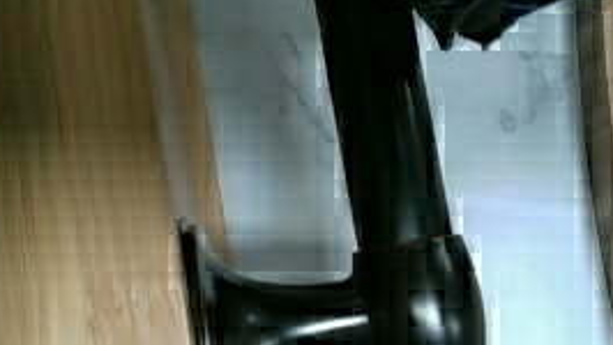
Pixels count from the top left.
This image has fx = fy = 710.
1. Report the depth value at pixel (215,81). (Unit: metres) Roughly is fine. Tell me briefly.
The depth of pixel (215,81) is 0.22 metres.
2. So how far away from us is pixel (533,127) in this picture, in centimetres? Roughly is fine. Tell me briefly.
The estimated depth of pixel (533,127) from the camera is 23 centimetres.
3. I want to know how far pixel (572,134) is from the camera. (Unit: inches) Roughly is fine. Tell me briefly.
In camera coordinates, pixel (572,134) has a depth of 9 inches.
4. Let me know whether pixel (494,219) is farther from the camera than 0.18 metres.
yes
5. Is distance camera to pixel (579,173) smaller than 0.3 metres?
yes
